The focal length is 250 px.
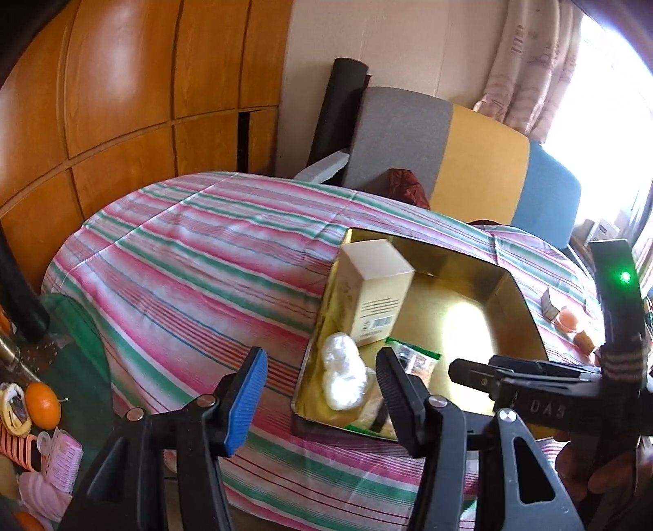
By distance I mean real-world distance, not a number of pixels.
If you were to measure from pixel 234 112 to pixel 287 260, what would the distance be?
92.3cm

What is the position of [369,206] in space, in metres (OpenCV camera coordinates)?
(0.106, -0.173, 0.525)

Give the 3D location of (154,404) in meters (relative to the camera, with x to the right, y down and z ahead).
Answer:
(-0.154, 0.112, 0.176)

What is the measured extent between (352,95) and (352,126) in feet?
0.521

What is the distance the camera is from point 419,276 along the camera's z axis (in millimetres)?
366

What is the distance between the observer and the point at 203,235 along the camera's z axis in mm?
390

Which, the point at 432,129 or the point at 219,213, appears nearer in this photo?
the point at 219,213

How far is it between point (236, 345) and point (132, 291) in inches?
7.21

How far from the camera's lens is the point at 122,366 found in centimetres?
19.7

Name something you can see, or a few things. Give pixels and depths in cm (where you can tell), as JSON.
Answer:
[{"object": "striped cloth", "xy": [183, 261], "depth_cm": 33.5}, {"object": "orange", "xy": [42, 404]}, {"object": "little box", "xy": [550, 304]}]

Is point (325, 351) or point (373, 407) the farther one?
point (325, 351)

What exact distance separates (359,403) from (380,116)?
41.98 inches

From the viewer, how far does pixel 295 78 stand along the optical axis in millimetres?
1029

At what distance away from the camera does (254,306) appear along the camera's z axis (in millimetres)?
291

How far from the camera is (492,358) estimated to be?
0.647ft

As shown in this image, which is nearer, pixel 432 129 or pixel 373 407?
pixel 373 407

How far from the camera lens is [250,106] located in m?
0.928

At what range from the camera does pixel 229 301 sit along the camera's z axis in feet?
0.958
